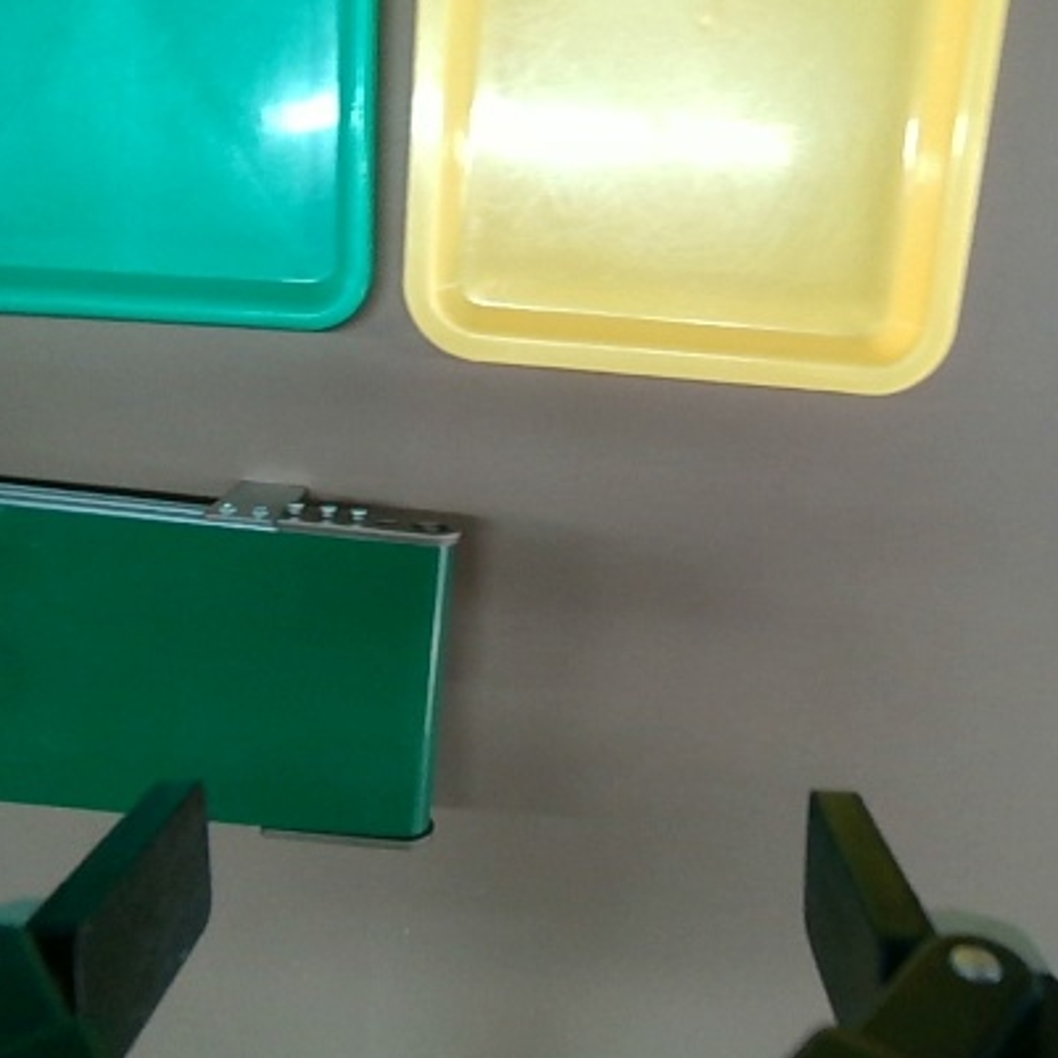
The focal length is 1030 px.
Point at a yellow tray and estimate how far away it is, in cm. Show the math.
Position in the image: (711, 54)
Edge pixels: (415, 72), (989, 101)
Size in pixels = √((989 − 415)² + (101 − 72)²) = 575 px
True size ≈ 26.6 cm
Distance from the camera = focal length × true size ÷ size in pixels = 1030 × 26.6 ÷ 575 = 47.6 cm
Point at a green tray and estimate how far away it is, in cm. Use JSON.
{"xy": [98, 14], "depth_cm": 48.0}
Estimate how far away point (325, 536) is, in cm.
46.5
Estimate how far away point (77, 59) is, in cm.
48.3
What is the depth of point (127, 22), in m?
0.48
